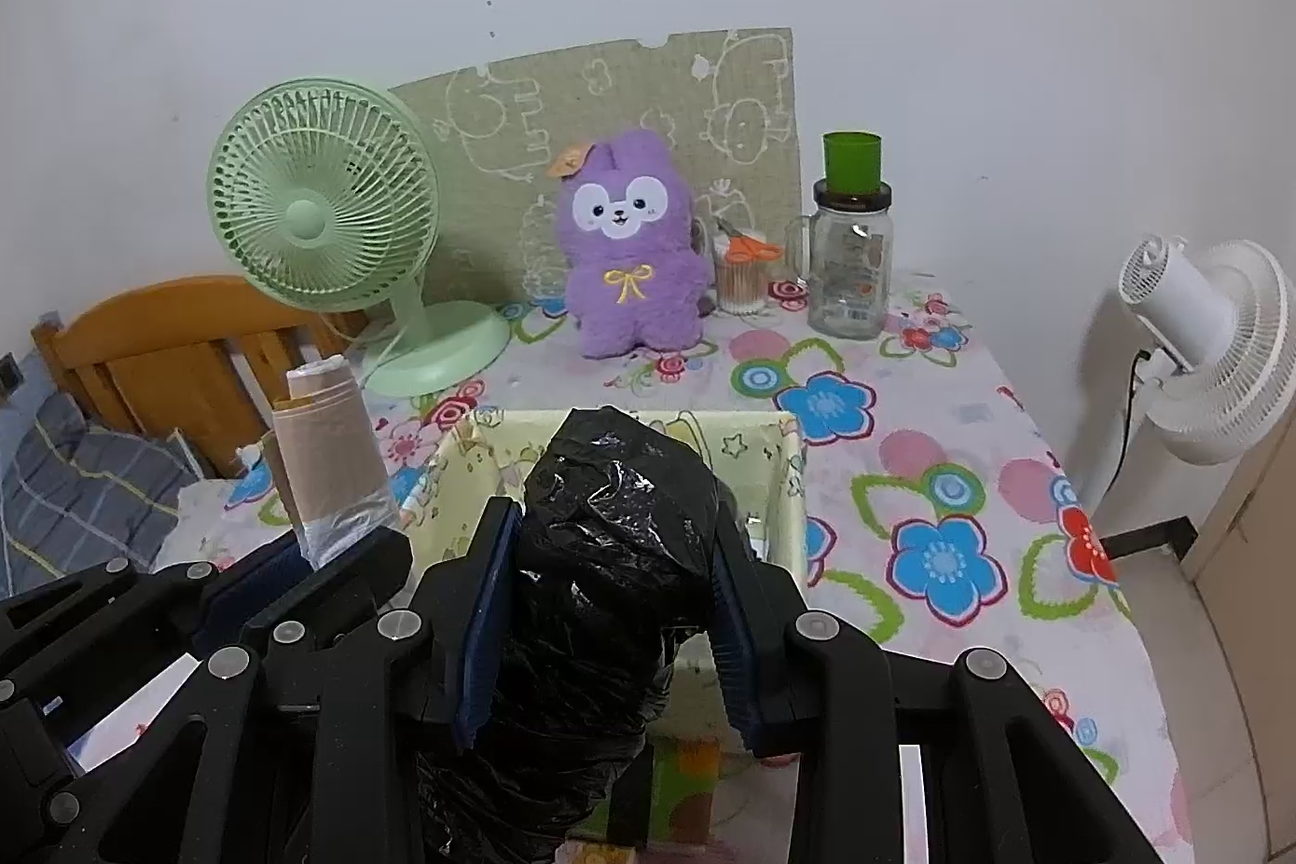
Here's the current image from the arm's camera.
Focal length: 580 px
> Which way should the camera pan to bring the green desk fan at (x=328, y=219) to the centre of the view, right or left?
left
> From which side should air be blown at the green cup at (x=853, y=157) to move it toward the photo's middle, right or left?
right
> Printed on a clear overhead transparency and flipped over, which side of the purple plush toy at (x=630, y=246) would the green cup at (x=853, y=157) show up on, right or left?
left
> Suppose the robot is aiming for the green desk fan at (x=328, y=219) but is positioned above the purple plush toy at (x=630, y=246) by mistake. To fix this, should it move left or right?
left
